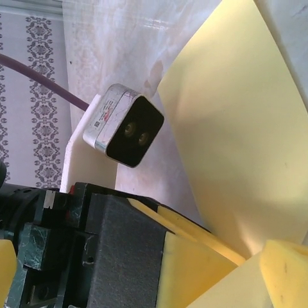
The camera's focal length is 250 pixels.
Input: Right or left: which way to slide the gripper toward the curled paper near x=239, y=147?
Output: Right.
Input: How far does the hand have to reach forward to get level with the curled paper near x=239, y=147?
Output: Approximately 6.1 centimeters.
